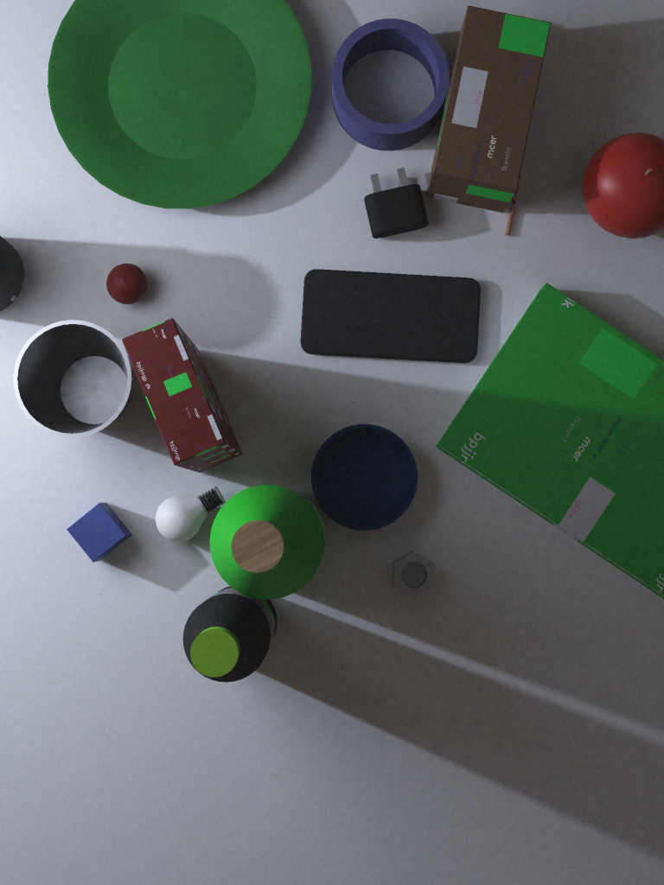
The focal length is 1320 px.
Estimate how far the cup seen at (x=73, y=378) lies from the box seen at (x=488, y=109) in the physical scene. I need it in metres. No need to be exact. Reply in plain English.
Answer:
Going straight from the box seen at (x=488, y=109) to the cup seen at (x=73, y=378) covers 0.39 m.
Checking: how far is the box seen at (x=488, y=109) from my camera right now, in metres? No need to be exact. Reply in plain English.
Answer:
The box seen at (x=488, y=109) lies at roughly 0.99 m from the camera.
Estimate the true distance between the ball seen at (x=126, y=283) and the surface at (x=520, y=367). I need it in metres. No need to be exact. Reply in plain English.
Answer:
The distance of the ball seen at (x=126, y=283) from the surface at (x=520, y=367) is about 0.32 m.
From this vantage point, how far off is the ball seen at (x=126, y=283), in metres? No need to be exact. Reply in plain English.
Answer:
The ball seen at (x=126, y=283) sits 1.04 m from the camera.
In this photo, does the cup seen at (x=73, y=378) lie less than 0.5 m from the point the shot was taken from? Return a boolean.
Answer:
false
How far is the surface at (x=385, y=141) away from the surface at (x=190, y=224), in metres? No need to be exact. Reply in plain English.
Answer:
The direct distance between the surface at (x=385, y=141) and the surface at (x=190, y=224) works out to 0.17 m.
